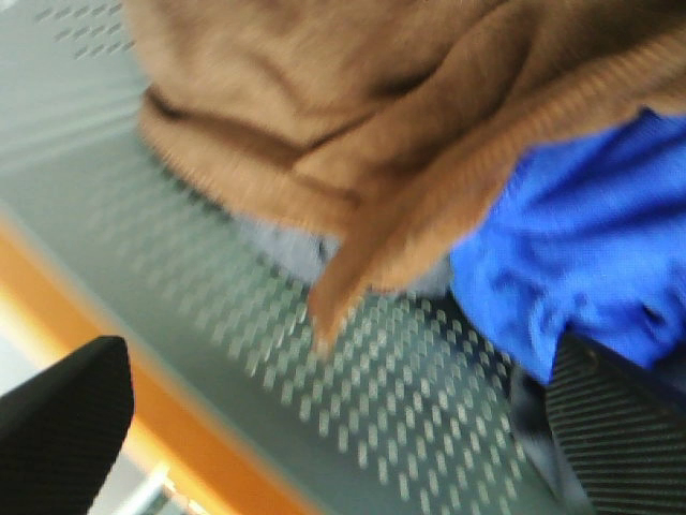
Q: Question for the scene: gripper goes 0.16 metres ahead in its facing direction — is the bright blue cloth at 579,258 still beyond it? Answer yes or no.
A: No
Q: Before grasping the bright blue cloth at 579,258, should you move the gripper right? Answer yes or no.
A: Yes
